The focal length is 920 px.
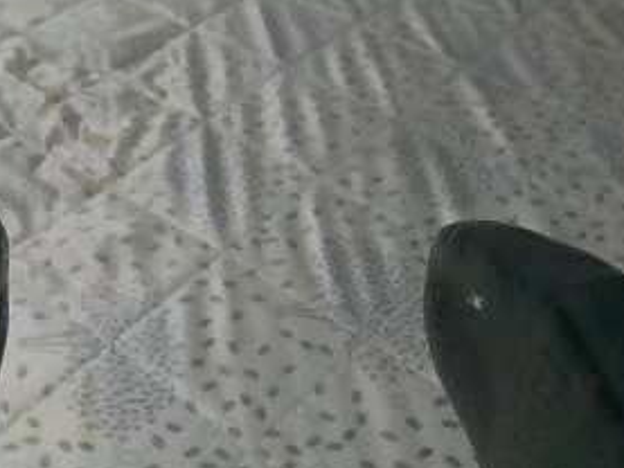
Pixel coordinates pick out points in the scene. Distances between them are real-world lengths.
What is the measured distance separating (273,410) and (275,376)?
0.022 m

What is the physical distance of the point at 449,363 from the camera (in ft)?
0.347

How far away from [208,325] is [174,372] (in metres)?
0.038

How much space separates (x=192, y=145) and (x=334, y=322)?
0.178 meters

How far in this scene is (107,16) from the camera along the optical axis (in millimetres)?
742

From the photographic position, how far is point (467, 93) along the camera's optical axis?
716 millimetres

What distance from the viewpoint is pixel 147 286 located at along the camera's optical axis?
1.745 feet

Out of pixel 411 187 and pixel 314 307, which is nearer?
pixel 314 307

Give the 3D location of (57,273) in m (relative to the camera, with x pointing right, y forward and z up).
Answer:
(-0.152, 0.531, -0.025)

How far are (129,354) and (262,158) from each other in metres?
0.190

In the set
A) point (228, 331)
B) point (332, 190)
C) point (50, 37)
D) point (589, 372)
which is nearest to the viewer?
point (589, 372)

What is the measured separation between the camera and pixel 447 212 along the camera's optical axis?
2.002ft

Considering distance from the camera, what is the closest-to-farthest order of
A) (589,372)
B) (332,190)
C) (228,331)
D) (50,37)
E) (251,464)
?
(589,372)
(251,464)
(228,331)
(332,190)
(50,37)

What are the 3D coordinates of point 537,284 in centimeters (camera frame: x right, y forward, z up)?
(2.0, 8.6, -0.5)

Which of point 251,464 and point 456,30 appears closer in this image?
point 251,464

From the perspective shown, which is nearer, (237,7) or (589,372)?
(589,372)

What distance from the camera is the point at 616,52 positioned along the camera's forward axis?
0.786 meters

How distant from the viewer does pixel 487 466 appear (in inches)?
3.89

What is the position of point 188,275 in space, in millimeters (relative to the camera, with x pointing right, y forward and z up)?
(-75, 542, -26)

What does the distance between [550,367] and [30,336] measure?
45.3 cm

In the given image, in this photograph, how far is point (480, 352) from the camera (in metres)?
0.096

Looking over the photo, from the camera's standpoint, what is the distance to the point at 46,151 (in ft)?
2.001

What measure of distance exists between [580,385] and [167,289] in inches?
18.45
